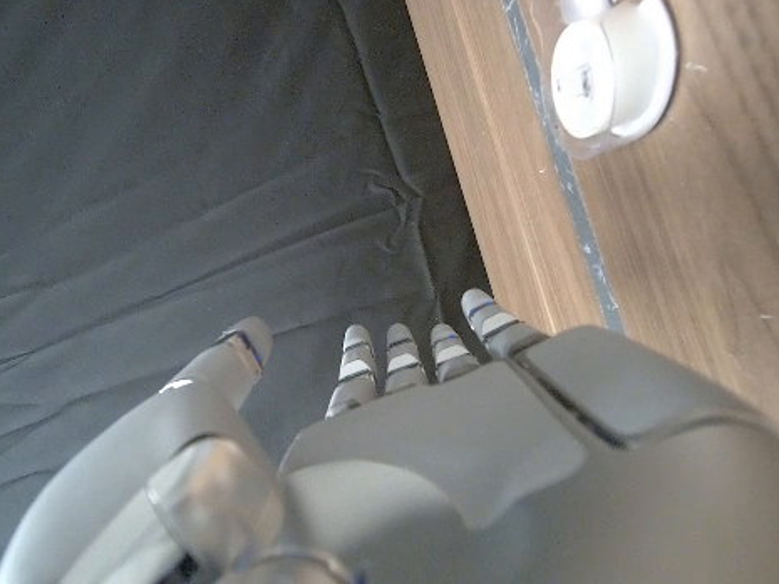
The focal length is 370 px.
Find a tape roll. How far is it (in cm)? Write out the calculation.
Position in the image: (610, 66)
Edges: (552, 65), (674, 65)
Size in the image = 674 - 552 = 122 px
Physical size ≈ 4.9 cm
Depth = focal length · physical size / size in the image = 370 · 4.9 / 122 = 14.9 cm
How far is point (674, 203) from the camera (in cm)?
15.3
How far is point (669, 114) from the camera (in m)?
0.143
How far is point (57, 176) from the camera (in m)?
0.587
